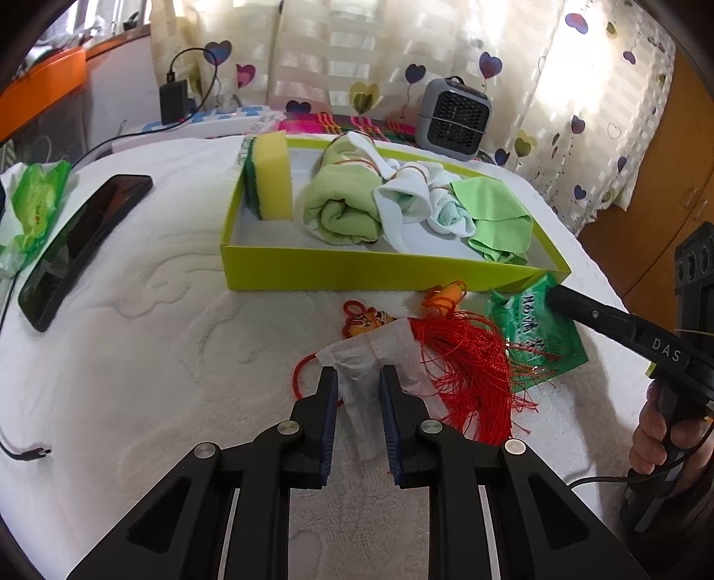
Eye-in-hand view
- How far is the yellow sponge at (272,178) to the point at (251,79)? No need to be exact. Tell me briefly. Answer null if you can't see it.
- Estimated: 37 centimetres.
- the depth at the point at (375,329)? No need to be exact. Answer in a sentence.
- It's roughly 15 centimetres from the lens.
- Locate a lime-green box with one point. Answer null if you can't see it.
- (357,272)
- the point at (309,219) or the point at (436,105) nearer to camera
Tell me briefly.
- Going with the point at (309,219).
- So how far away from us is the white bed cover at (156,290) in this picture? No need to be exact. Tell me briefly. Answer null if you can't see it.
- Approximately 14 centimetres.
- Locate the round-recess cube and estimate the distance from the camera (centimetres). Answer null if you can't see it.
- null
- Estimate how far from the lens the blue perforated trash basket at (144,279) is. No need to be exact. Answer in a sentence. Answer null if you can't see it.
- null
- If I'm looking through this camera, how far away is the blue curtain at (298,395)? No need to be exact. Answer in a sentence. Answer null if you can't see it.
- null
- Locate a green cloth with one point. Answer null if you can't see it.
- (496,209)
